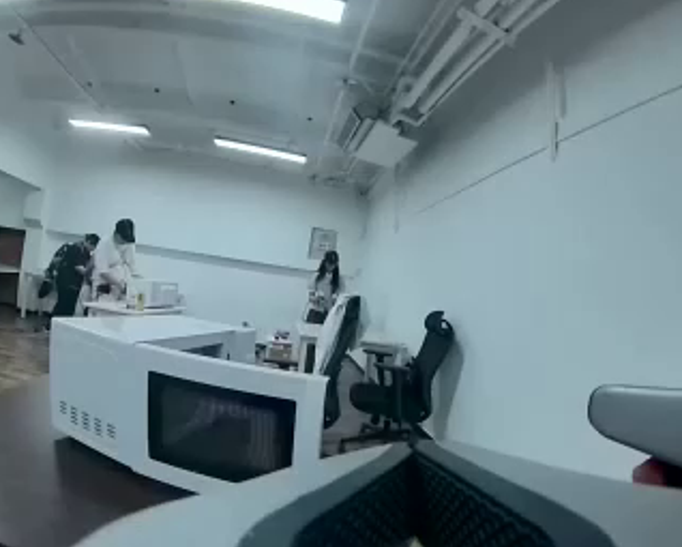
How far off is the microwave at <191, 410> from whoever took this picture?
51 centimetres

How far off is the point at <288, 267> from whoever took this picture?
573 centimetres

How far off is the point at <436, 149> from whoever took this picture?
326 centimetres

How far off is the point at <316, 134> from whoever took this picture?
473 centimetres

How far off is the point at <653, 359> from whoever took this picture?
87 centimetres

How far off is the point at <453, 434> from whoever took this picture?
210 centimetres

